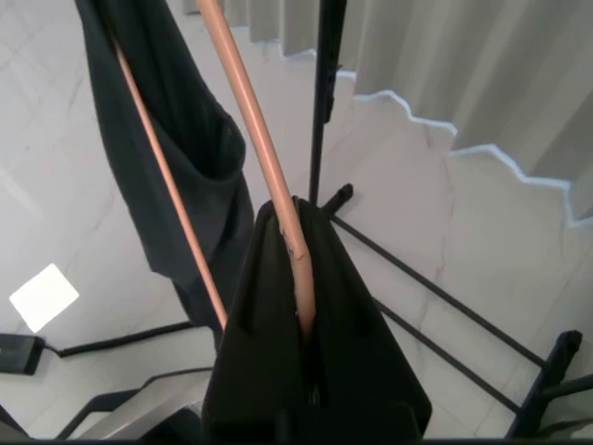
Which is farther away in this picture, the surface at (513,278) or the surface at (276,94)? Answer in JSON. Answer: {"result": "surface at (276,94)"}
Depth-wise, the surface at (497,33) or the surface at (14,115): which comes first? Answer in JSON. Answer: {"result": "surface at (497,33)"}
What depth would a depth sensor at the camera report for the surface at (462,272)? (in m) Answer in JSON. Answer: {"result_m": 1.2}
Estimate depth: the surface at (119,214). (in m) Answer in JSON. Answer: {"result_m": 1.2}
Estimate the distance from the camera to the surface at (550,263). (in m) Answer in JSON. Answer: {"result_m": 1.2}
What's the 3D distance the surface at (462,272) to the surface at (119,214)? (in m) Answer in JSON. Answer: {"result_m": 1.1}
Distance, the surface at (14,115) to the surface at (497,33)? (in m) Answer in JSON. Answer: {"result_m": 1.7}
